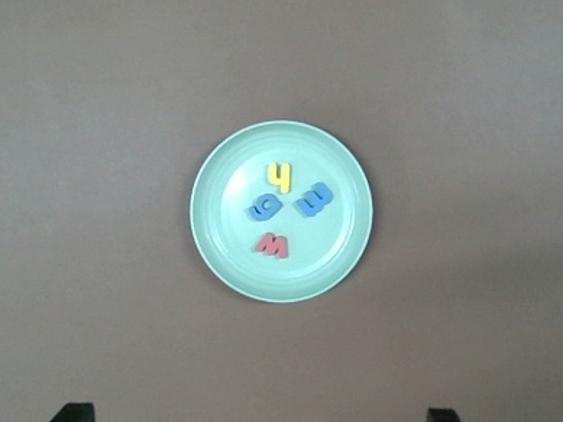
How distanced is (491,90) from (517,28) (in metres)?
0.075

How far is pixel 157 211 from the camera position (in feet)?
2.109

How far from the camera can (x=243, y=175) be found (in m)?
0.634

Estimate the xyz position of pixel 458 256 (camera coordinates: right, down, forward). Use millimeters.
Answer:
(204, 53, 642)

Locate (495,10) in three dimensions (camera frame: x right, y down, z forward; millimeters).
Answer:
(240, -224, 624)

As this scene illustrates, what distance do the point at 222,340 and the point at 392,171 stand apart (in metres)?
0.277

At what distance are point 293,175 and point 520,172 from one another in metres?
0.261

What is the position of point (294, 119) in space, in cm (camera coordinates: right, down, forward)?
(1.5, -10.3, 63.5)

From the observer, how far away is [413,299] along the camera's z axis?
2.120ft

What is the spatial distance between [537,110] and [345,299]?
1.011ft

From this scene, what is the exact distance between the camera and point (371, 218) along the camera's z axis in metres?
0.613

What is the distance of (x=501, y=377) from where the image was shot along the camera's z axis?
651 mm

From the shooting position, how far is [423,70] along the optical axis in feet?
2.064

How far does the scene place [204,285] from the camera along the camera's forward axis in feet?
2.125

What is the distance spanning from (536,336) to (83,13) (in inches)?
25.05

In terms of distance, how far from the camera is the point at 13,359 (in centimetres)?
65.6

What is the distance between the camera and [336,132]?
63.5 cm

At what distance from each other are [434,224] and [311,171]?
0.507ft
